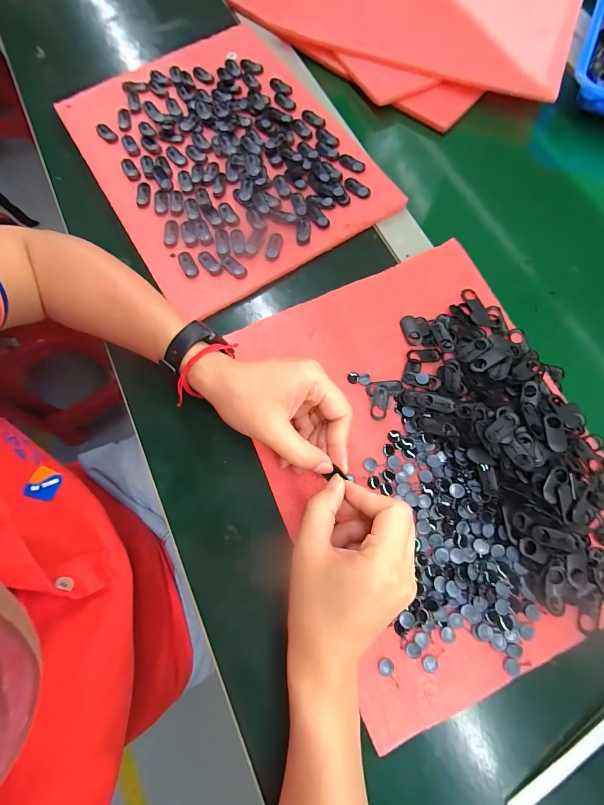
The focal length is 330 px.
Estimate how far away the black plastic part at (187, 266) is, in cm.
32.7
